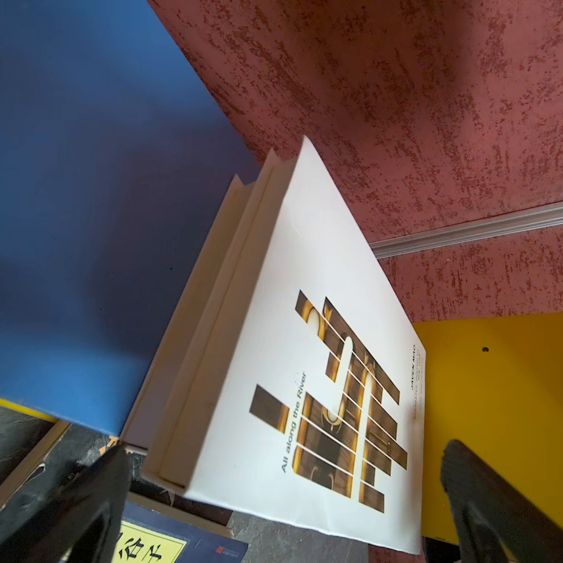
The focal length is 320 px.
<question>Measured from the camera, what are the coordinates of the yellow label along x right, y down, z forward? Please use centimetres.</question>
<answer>(-10.8, 19.0, 24.5)</answer>
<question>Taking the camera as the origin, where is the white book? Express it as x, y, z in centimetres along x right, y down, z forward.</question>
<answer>(-0.4, 5.3, 12.7)</answer>
